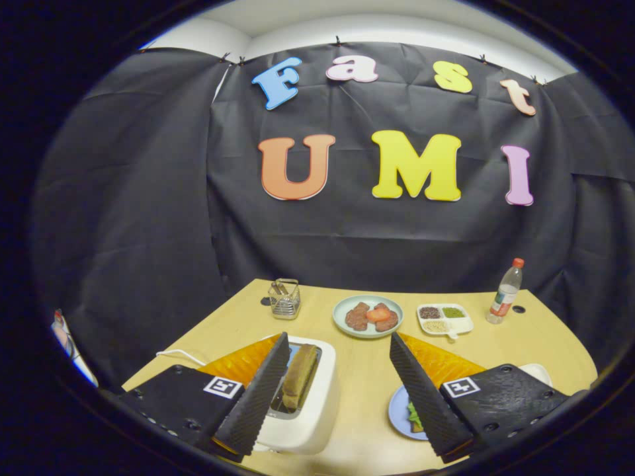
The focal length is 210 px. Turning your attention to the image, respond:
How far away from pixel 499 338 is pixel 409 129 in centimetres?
89.0

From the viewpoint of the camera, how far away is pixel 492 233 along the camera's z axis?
2.192ft

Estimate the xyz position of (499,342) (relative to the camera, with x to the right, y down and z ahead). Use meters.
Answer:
(0.472, 0.328, 0.338)

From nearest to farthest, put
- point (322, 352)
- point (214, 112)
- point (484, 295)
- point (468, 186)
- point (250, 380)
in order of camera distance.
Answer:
1. point (250, 380)
2. point (322, 352)
3. point (484, 295)
4. point (468, 186)
5. point (214, 112)

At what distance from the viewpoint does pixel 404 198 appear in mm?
749

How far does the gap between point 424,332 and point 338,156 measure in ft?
2.47

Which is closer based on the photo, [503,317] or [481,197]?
[503,317]

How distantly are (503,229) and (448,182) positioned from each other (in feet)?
1.15

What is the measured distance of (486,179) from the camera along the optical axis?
0.63m

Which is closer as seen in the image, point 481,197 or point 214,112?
point 481,197

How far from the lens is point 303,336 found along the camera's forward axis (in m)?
0.49

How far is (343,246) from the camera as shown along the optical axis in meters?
0.83

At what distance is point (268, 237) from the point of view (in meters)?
0.87

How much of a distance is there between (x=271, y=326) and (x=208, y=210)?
627 millimetres

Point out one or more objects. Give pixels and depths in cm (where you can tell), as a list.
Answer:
- small wire holder (284, 299)
- white three-part condiment dish (444, 318): 49.4 cm
- brown bread slice (300, 373)
- pale wooden tabletop (368, 377): 33.8 cm
- red cap (518, 263): 36.8 cm
- white two-slot toaster (308, 410)

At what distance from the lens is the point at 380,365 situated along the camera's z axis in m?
0.37

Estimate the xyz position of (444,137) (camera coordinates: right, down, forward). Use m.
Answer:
(0.486, -0.472, 0.642)

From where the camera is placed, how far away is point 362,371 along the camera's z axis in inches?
14.15
